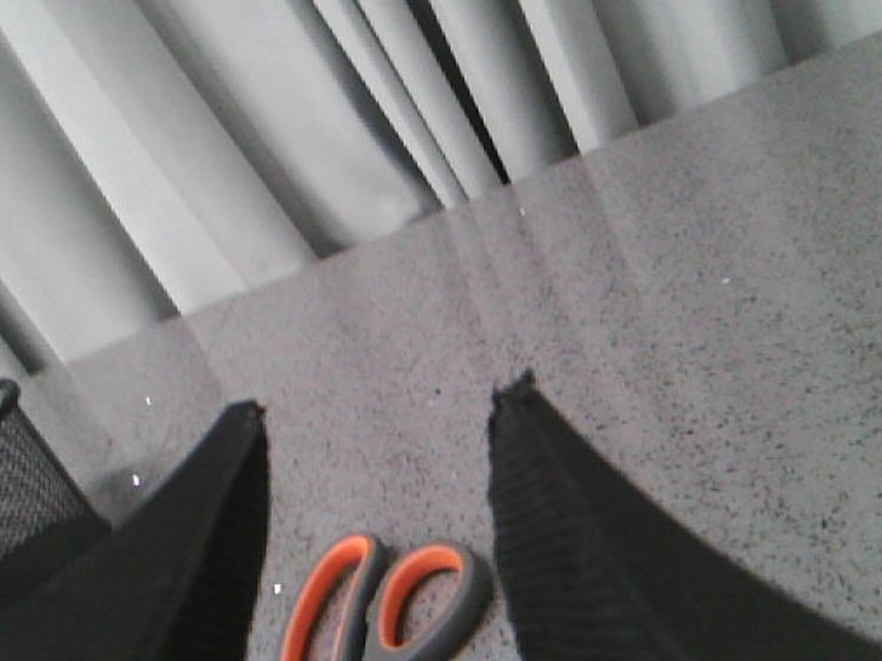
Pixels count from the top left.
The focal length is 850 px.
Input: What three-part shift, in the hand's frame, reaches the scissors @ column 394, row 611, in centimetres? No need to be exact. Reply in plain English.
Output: 1 cm right, 17 cm down and 14 cm forward, gripper frame.
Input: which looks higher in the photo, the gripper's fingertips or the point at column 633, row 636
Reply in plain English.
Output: The gripper's fingertips are higher in the photo.
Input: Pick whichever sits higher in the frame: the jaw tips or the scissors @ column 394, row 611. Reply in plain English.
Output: In the frame, the jaw tips appear higher than the scissors @ column 394, row 611.
